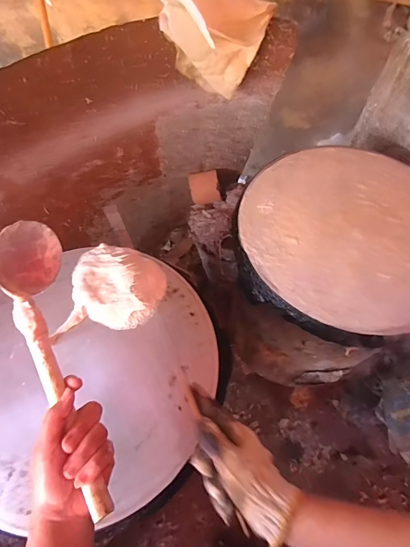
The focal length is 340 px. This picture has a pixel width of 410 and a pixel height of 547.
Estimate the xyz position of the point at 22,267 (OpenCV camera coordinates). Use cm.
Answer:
(-24.7, -0.8, 46.1)

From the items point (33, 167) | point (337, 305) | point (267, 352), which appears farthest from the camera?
point (267, 352)

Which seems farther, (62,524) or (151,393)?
(151,393)

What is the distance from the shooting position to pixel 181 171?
1.02m

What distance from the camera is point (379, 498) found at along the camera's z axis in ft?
3.64

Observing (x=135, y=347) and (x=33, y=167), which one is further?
(x=33, y=167)

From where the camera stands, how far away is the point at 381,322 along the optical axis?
493 millimetres

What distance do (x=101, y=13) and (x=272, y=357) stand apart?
107.4cm

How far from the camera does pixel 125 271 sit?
0.53 metres

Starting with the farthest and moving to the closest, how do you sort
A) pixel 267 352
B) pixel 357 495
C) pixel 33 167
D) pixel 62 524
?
pixel 357 495 > pixel 267 352 > pixel 33 167 > pixel 62 524

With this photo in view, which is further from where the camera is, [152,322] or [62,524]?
[152,322]

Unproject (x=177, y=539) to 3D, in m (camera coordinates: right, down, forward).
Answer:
(-0.084, 0.806, 1.072)

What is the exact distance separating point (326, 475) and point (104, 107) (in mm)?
1266

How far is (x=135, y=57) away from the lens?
23.43 inches

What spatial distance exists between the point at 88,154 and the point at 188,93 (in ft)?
0.85

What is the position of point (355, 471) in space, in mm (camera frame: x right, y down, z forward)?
(489, 641, 1136)

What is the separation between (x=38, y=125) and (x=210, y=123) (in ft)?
1.33

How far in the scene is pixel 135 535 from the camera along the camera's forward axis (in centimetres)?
106.0

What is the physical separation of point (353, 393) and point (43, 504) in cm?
113.4

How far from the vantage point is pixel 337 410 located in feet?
3.94

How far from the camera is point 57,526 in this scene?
1.038 feet

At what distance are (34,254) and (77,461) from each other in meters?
0.27

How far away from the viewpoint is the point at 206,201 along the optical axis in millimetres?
1068
